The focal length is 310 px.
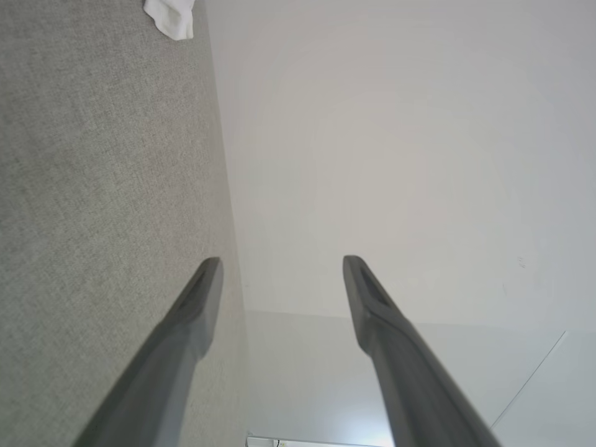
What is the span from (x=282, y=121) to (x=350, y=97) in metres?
0.128

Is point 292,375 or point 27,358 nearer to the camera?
point 27,358

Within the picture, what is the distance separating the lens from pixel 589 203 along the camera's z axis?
22.51 inches

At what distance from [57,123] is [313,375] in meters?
1.103

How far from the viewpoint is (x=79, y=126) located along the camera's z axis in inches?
5.18

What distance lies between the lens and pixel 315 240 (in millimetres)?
712

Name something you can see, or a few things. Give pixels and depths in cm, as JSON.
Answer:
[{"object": "garment", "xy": [171, 17], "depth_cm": 19.0}]

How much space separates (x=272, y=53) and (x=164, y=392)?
1.784 ft

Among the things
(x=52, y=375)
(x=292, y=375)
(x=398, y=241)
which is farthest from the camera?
(x=292, y=375)

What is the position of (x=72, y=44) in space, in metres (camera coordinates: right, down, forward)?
(-0.099, -0.079, 0.124)

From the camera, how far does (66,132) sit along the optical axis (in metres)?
0.125

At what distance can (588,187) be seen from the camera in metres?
0.555

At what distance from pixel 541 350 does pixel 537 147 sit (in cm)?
61.0

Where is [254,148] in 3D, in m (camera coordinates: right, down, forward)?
(-0.087, -0.150, 0.600)

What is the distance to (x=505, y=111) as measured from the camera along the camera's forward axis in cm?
50.6

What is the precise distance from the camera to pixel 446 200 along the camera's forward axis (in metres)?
0.608

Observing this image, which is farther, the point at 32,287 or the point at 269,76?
the point at 269,76

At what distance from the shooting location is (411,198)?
0.617m
